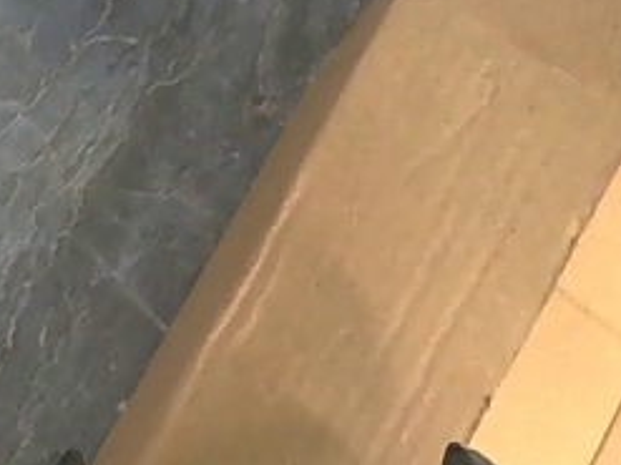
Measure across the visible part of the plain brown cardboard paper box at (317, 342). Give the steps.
Real size ≈ 5.6 cm
Edges: (202, 279), (471, 426)
Apparent size = √((471 - 202)² + (426 - 279)²) = 307 px
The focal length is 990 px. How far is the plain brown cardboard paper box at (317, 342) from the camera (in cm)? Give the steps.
Depth = focal length · real size / apparent size = 990 · 5.6 / 307 = 18.1 cm
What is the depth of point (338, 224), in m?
0.17
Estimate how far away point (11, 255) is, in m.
0.24
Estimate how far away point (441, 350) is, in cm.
17.4
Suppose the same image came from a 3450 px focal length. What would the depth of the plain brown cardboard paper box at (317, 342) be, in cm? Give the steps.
Depth = focal length · real size / apparent size = 3450 · 5.6 / 307 = 62.9 cm
